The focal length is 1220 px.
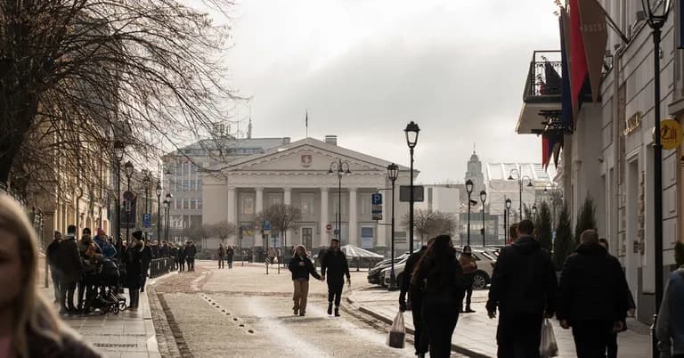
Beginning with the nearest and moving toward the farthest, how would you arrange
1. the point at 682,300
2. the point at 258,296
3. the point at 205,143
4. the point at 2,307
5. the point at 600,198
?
the point at 2,307 < the point at 682,300 < the point at 205,143 < the point at 600,198 < the point at 258,296

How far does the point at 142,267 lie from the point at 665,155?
13.8 m

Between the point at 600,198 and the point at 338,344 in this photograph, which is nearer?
the point at 338,344

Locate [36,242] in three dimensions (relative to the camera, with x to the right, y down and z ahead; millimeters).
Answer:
(-691, 144, 2770)

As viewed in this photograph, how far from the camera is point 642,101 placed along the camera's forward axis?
23.2m

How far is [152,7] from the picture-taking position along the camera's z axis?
19391 mm

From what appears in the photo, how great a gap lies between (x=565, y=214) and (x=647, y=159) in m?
5.87

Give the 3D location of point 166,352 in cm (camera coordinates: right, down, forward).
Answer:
(-260, 257, 1816)

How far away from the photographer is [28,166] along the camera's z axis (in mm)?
21172

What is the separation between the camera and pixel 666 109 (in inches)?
802

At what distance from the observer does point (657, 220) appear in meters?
14.2

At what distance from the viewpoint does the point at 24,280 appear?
2.67 meters

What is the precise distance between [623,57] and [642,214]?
4250 millimetres

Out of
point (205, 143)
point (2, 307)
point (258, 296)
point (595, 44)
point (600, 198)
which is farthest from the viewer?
point (258, 296)

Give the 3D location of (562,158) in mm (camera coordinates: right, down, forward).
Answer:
(7495, -712, 41594)

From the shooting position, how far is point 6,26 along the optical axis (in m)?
17.9

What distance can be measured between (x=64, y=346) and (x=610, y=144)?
2731 centimetres

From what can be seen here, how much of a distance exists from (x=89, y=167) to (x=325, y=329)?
594 centimetres

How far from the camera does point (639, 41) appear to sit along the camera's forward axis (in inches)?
931

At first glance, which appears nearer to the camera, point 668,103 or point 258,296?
point 668,103

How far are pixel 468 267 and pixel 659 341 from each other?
12.7m

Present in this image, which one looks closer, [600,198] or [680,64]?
[680,64]

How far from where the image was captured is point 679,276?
29.6ft
